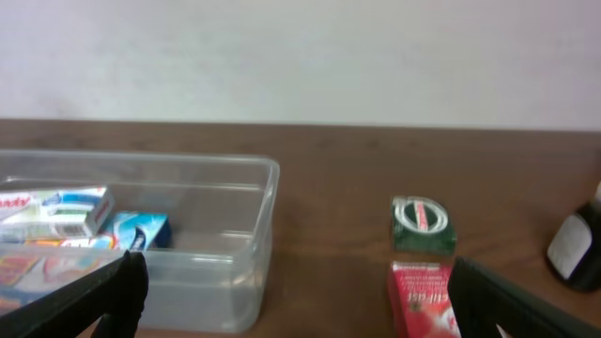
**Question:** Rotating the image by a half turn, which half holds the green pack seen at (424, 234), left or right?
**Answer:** left

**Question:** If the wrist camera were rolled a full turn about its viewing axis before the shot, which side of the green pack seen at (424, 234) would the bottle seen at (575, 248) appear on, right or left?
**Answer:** right

